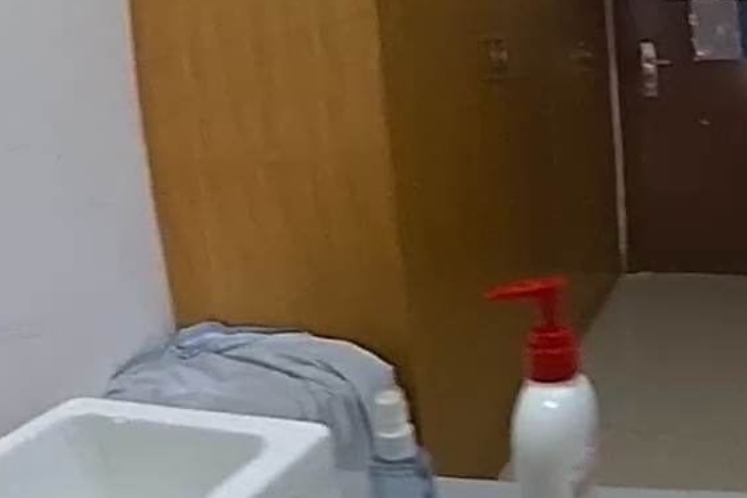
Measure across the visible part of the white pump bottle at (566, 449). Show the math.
Physical span ≈ 4.9 cm
Opposite edges: (510, 456), (598, 446)
Apparent span = √((598 - 510)² + (456 - 446)²) = 89 px
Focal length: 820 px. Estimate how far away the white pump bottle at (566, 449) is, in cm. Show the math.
Depth = focal length · physical span / apparent span = 820 · 4.9 / 89 = 45.1 cm
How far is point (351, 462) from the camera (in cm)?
148.7
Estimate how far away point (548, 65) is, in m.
2.587
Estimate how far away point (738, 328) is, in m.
3.123
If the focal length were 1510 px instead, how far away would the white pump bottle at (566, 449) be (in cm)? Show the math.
Depth = focal length · physical span / apparent span = 1510 · 4.9 / 89 = 83.1 cm
